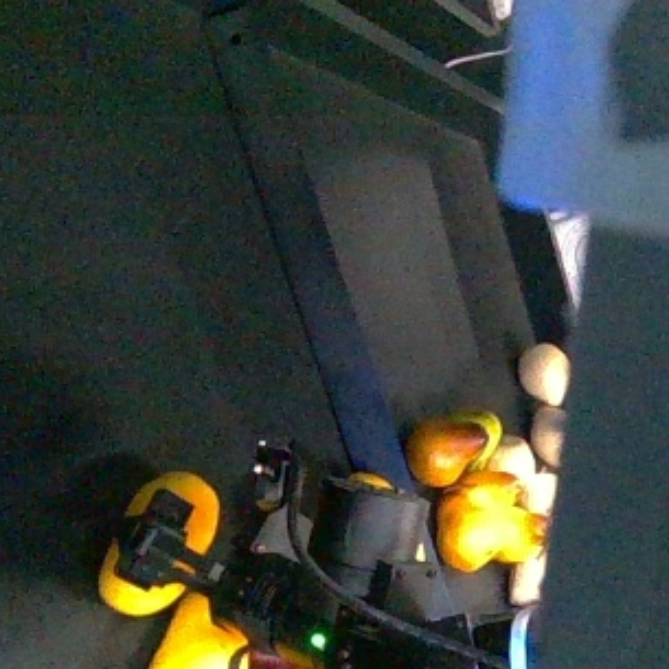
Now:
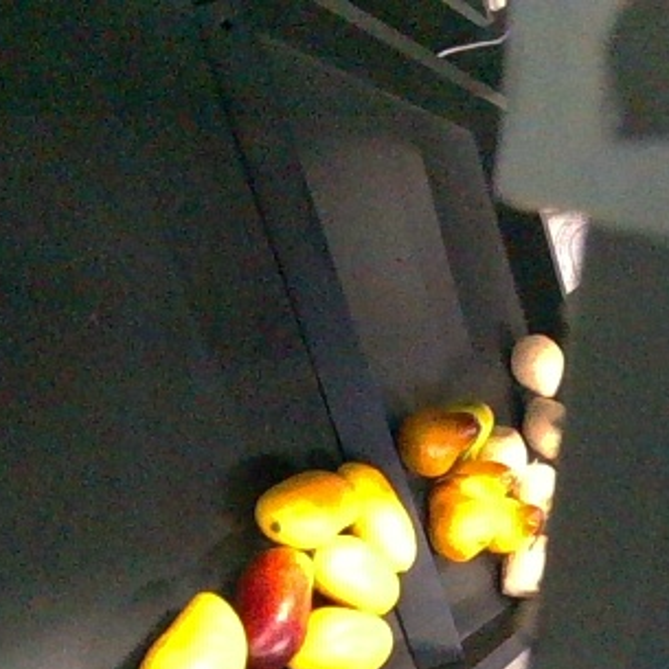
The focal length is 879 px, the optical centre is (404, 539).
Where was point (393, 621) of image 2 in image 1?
hidden
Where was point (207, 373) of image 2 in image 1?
[215, 381]
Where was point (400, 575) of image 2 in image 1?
hidden
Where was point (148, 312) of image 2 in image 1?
[156, 320]
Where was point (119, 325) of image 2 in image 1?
[127, 333]
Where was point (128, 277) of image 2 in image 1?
[136, 284]
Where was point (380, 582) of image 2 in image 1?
hidden
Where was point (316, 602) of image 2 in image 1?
hidden
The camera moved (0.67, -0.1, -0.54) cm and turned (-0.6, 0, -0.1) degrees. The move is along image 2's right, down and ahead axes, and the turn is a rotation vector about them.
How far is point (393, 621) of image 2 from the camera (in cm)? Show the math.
In image 1: hidden, so can't triangulate
Estimated depth ≈ 83.5 cm
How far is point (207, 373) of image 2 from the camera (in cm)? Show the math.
In image 1: (215, 381)
Lens distortion: small
With the camera's turn undone = (215, 381) rotated by (0.6, 0, 0.1) degrees = (215, 371)
Shift in x = 215 - 207 = 8 px, too small to triangulate
Estimated depth ≈ 69.5 cm
